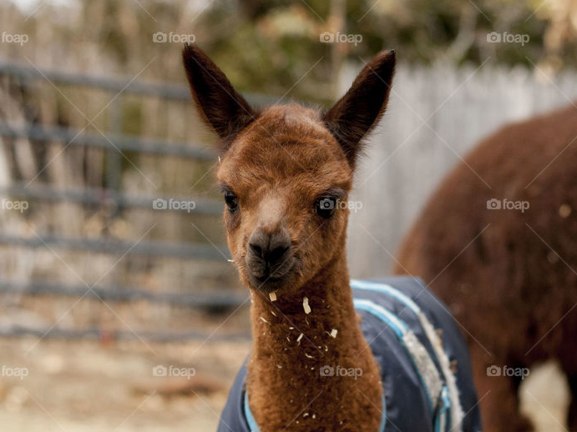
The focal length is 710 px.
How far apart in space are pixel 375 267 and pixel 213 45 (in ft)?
19.0

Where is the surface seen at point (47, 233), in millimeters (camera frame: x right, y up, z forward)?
(-2342, -176, 7008)

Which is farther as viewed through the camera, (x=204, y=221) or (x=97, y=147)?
(x=204, y=221)

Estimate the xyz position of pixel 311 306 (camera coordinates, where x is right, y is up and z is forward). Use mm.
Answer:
(80, -310, 2412)

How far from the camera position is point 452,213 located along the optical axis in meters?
4.19

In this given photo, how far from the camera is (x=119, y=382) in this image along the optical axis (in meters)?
6.35

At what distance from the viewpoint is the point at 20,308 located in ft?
25.6

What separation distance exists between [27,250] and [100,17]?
310 cm

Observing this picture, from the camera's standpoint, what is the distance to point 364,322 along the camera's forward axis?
2801 millimetres

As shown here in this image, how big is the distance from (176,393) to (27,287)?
1.73 meters

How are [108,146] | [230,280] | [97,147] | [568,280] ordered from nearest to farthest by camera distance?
[568,280] < [108,146] < [97,147] < [230,280]

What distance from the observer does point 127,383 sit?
633 centimetres

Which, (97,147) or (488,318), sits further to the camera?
(97,147)

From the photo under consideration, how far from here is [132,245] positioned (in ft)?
22.2

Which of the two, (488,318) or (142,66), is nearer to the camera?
(488,318)

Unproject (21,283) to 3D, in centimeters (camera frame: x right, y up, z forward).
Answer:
(-246, -63, 665)

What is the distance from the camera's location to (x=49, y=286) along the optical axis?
22.0ft

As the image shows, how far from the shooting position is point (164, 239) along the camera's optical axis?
9430mm

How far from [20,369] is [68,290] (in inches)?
31.5

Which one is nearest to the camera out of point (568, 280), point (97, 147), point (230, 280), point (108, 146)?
point (568, 280)

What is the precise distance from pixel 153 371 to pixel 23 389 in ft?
3.81

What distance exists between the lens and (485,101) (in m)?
6.81

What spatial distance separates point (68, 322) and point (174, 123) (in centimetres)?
347
